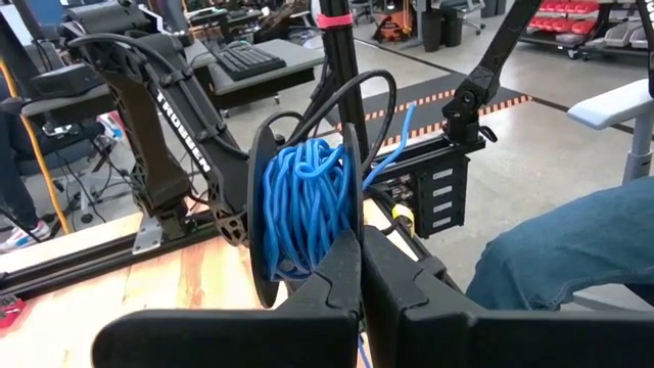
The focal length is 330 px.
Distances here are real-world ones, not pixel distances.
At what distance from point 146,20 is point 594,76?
3329mm

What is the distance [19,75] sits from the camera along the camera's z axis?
0.766 meters

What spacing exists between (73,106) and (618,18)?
3.744m

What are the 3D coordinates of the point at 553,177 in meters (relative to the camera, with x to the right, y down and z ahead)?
(1.198, -0.053, 1.759)

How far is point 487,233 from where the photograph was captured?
152.4cm

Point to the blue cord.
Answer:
(301, 209)

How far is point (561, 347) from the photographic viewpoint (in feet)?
0.114

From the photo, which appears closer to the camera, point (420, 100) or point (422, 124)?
point (422, 124)

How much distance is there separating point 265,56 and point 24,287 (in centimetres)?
80.9

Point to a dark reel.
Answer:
(260, 222)

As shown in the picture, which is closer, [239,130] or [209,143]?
[209,143]

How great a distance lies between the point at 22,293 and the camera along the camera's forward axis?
56.5cm

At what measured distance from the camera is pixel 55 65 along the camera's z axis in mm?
807

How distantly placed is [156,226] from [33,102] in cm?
49.6

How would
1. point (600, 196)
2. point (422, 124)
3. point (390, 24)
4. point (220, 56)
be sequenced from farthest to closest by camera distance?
point (390, 24) → point (422, 124) → point (220, 56) → point (600, 196)

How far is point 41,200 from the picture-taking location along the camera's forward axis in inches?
89.08

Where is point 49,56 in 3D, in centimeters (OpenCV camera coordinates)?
(-68.1, -31.7, 79.7)

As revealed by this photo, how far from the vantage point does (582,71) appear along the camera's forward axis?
2748mm

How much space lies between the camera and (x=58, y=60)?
803mm
